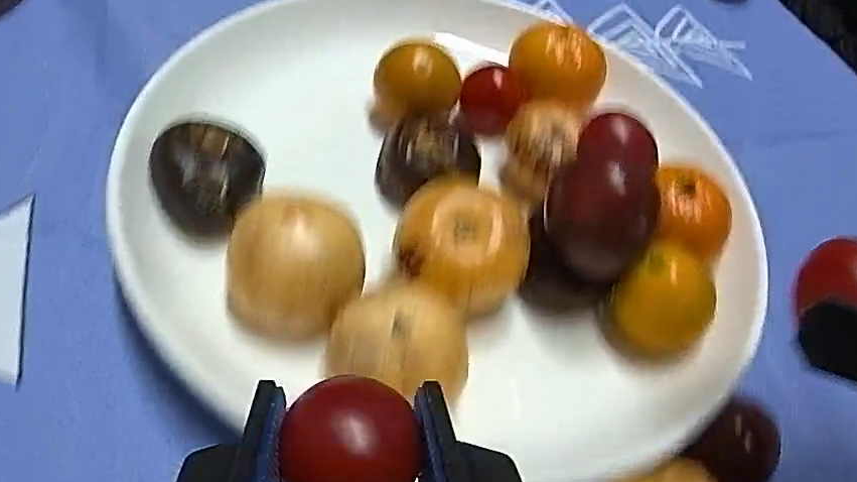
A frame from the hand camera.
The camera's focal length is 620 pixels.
Question: Which way does the tan round fruit near (294, 259) need to move relative to the camera to reach the small red tomato near (349, 441), farther or closer?
Answer: closer

Question: What horizontal direction, left or right, takes the white plate near (579, 413) to the small red tomato near (349, 441) in this picture?
Answer: left

Question: Is the width of the tan round fruit near (294, 259) too great for fingers that open to 8 cm? Write 1 for yes and 0 for no.
Answer: 0

Question: If the white plate near (579, 413) is the reference, is the small red tomato near (349, 441) farther from the camera or closer?
Answer: closer

Question: Picture-wise, does getting the small red tomato near (349, 441) to the tan round fruit near (294, 259) require moving it down or up?
Answer: up

Question: Horizontal direction for moving the tan round fruit near (294, 259) to the white plate near (579, 413)? (left/right)
Answer: right

Question: Looking from the white plate near (579, 413) in the image, is the tan round fruit near (294, 259) up or down?
Answer: up

